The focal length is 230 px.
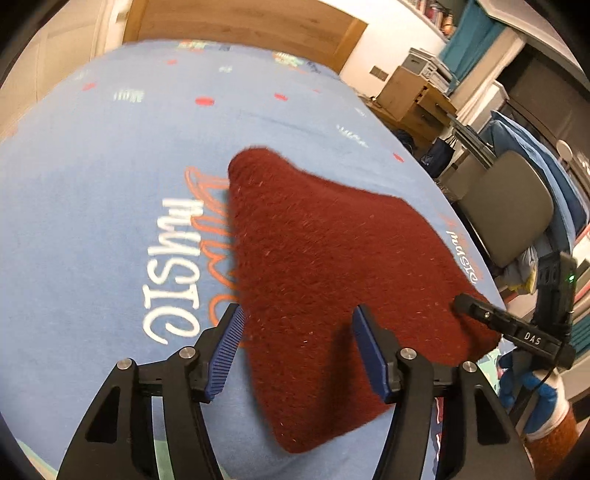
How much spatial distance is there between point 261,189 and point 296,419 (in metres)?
0.173

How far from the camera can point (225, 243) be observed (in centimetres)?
21.7

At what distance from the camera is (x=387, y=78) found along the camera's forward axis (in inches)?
55.56

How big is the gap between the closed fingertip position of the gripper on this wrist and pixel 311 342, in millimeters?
24

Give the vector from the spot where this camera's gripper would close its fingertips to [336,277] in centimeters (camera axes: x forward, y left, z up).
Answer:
(2.2, -2.7, 1.5)

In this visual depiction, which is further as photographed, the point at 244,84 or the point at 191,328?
the point at 244,84

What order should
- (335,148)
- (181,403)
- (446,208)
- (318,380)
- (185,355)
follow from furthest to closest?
(446,208), (335,148), (318,380), (185,355), (181,403)

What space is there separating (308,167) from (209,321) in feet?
0.957

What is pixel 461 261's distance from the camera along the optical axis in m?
0.424

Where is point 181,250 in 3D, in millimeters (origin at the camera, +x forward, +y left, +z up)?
(193, 108, -2)

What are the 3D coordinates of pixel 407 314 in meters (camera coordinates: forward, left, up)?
(0.154, -0.084, -0.051)

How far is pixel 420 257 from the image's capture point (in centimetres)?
19.8

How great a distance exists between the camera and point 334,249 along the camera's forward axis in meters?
0.164

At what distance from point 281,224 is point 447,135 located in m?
2.002

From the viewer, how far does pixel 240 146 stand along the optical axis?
32.9 cm

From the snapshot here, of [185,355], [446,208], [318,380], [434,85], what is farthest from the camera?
[434,85]

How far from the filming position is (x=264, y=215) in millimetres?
173

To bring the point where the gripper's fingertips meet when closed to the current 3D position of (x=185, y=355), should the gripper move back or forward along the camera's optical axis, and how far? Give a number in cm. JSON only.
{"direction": "back", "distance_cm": 6.2}

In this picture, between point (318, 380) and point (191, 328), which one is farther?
point (191, 328)

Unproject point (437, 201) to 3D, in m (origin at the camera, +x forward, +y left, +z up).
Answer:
(0.561, -0.408, 0.136)

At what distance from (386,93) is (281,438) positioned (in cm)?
209.1

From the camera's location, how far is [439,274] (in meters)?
0.194

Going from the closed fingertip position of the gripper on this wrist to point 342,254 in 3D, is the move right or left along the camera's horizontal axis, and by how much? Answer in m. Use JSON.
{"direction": "right", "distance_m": 0.033}

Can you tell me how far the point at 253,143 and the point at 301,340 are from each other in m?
0.328

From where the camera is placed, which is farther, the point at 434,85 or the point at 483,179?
the point at 434,85

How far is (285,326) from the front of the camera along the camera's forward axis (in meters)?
0.132

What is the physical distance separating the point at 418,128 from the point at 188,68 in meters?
1.625
